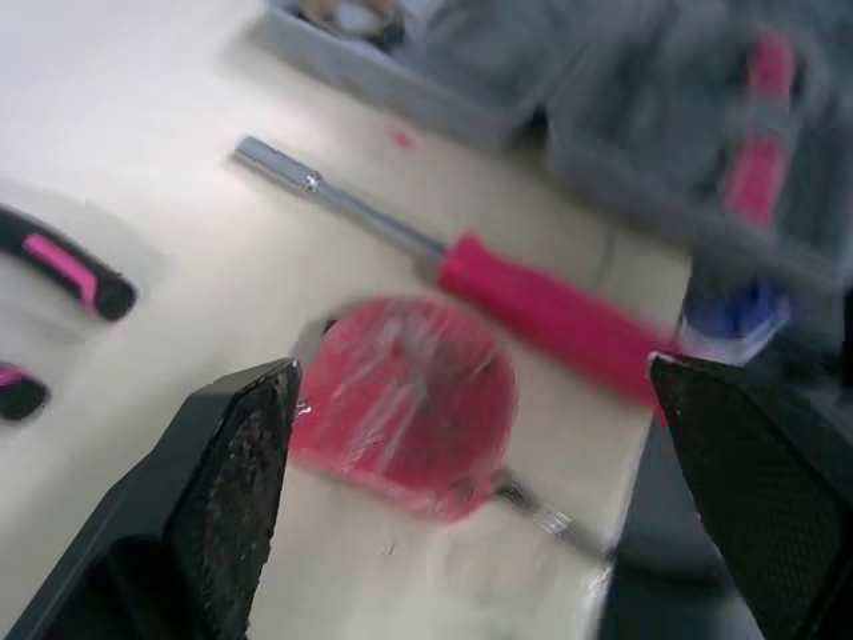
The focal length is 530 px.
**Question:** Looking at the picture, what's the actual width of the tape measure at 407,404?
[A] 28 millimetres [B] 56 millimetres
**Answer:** B

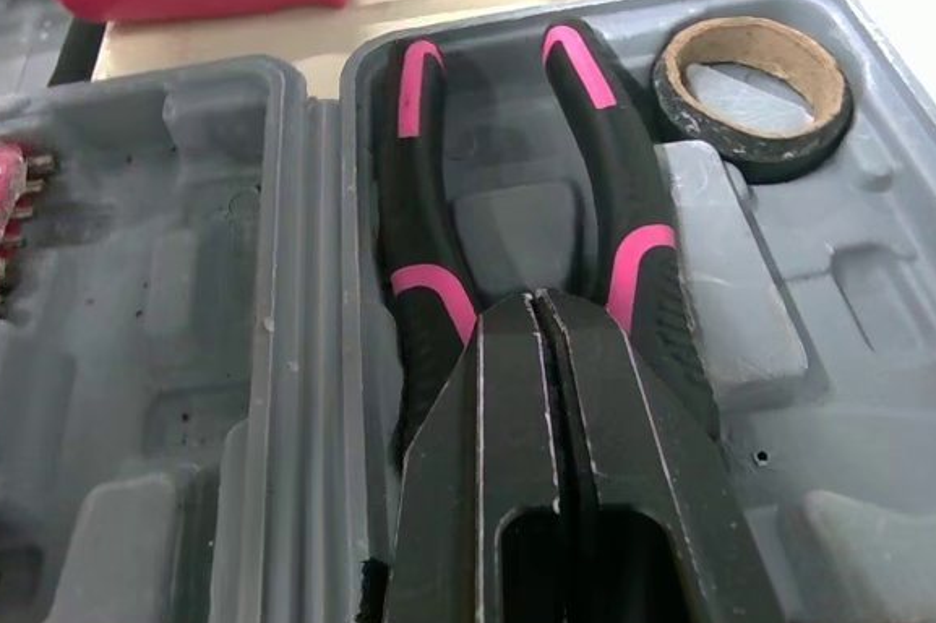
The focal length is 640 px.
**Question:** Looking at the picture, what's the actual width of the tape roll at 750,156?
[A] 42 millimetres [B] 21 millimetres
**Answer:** A

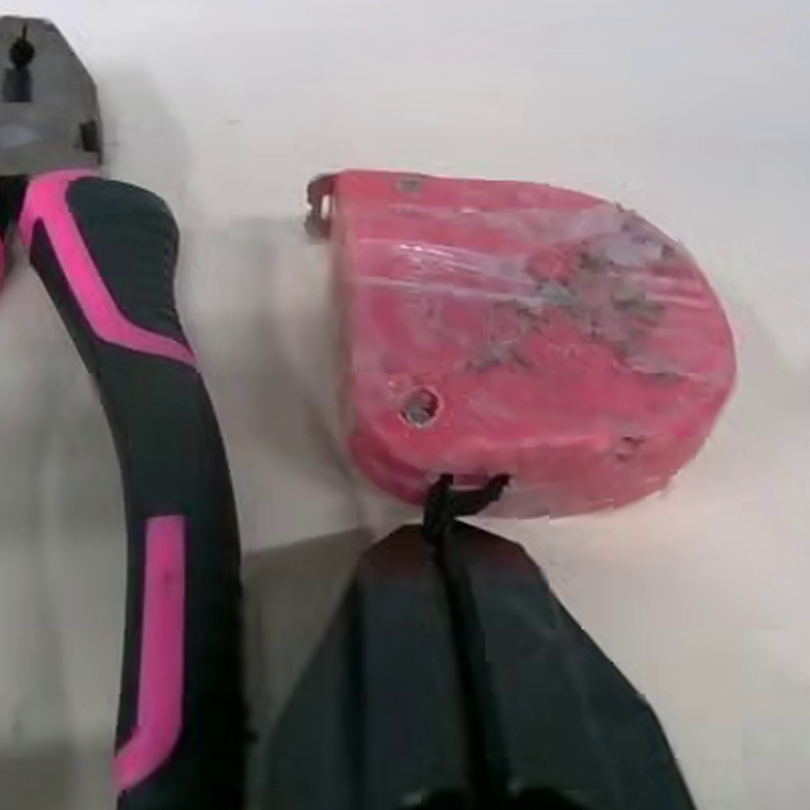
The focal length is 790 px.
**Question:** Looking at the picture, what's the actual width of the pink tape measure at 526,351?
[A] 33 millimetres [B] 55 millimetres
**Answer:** B

